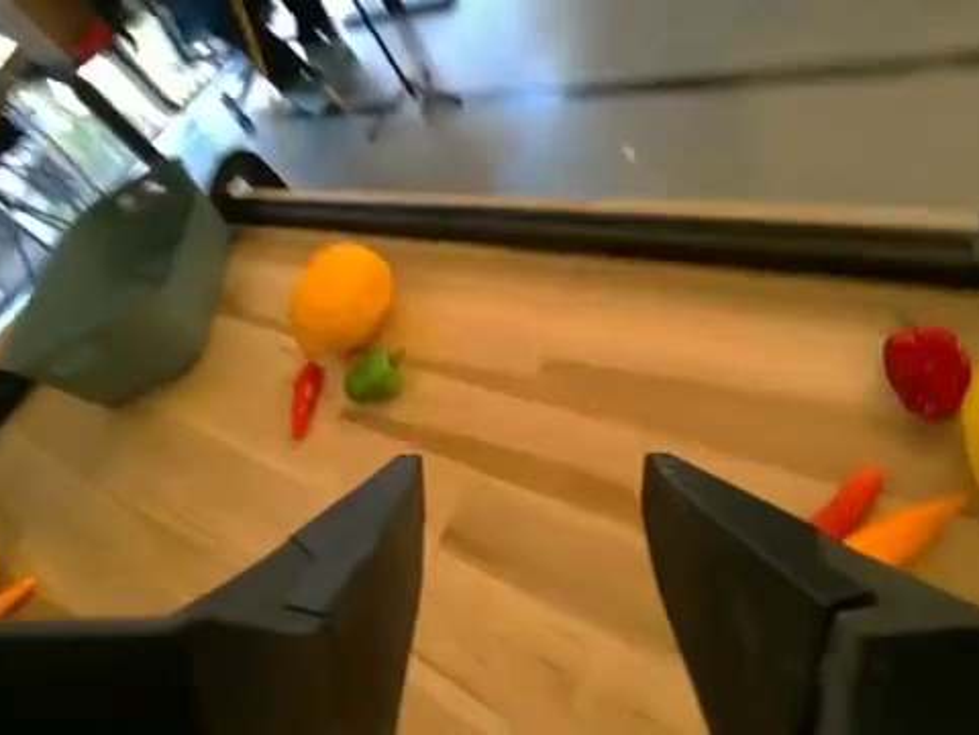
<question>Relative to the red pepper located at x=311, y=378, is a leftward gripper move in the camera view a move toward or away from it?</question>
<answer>toward</answer>
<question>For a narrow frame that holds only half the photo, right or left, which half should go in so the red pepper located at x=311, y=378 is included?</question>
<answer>left</answer>
